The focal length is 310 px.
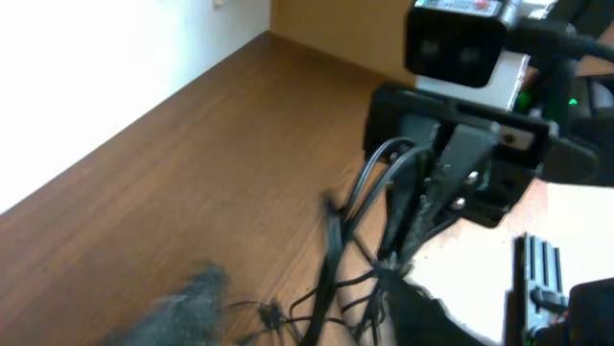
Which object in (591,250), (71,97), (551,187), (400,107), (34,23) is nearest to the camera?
(400,107)

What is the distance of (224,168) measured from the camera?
0.567 metres

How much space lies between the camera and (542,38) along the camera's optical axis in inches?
5.00

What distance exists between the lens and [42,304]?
0.389m

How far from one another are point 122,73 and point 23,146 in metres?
0.188

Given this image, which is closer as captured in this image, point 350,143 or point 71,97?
point 71,97

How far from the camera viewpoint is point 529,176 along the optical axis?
6.74 inches

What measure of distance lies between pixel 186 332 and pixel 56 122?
55.6 cm

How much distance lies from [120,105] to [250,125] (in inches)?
9.51

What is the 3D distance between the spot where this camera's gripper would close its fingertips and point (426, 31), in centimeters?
11.9

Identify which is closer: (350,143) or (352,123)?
(350,143)

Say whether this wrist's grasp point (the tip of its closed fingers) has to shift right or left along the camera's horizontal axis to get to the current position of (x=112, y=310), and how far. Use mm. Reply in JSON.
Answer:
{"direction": "left", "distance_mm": 249}

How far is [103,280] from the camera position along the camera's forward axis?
41.7cm

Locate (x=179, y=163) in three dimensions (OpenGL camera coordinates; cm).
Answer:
(-23.0, 1.8, -56.0)

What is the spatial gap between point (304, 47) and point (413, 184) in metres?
0.823

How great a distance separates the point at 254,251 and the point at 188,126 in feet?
1.000

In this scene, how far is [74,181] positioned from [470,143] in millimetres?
586

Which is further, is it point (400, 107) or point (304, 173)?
point (304, 173)

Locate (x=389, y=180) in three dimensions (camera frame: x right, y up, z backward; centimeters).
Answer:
(3.9, -0.3, -14.9)

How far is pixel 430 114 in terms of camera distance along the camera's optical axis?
0.563 ft

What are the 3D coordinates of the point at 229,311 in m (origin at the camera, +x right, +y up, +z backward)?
(-0.104, -0.184, -0.413)

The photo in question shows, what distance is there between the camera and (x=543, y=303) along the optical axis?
0.442m

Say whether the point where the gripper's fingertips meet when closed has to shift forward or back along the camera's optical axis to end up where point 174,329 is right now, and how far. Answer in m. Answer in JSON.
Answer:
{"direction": "back", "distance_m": 0.035}

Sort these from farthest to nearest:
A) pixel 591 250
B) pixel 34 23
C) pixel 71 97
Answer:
pixel 591 250 > pixel 71 97 > pixel 34 23

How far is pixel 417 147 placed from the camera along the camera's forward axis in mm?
154

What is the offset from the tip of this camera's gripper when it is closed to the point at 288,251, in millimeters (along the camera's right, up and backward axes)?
(-29, -86, -385)

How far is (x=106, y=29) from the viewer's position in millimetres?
484
